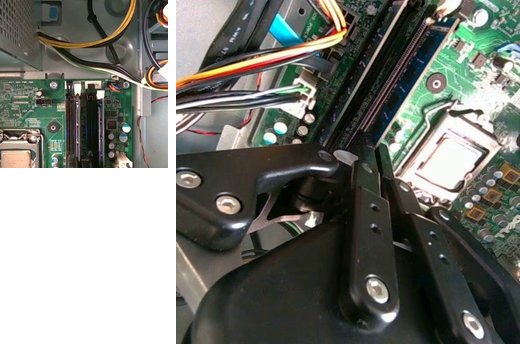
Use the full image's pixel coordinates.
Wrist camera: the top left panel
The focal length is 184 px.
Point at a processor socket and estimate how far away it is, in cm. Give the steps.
Pixel: (15, 162)
Edge pixels: (1, 166), (30, 166)
Apparent size = 30 - 1 = 29 px
Real size ≈ 3.0 cm
Depth = focal length * real size / apparent size = 184 * 3.0 / 29 = 19.0 cm
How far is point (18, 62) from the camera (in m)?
0.120
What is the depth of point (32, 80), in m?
0.187
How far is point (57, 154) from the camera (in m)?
0.186
